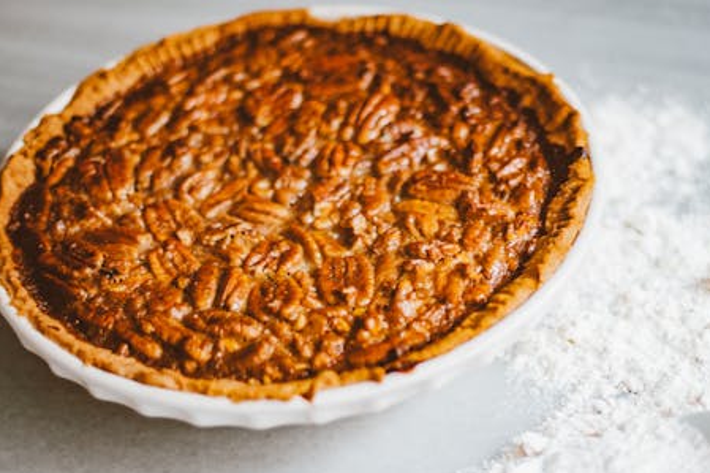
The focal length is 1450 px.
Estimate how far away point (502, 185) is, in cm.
65.7
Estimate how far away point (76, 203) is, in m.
0.66
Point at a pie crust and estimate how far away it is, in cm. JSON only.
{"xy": [290, 204], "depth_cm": 66.2}
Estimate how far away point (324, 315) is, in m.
0.61
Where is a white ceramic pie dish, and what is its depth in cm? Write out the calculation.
Position in the image: (298, 405)
Endpoints: (27, 348), (568, 277)
Size in pixels = √((568 - 27)² + (348 - 277)²) = 546 px
Real size ≈ 21.9 cm
Depth = focal length · real size / size in pixels = 1450 · 21.9 / 546 = 58.2 cm
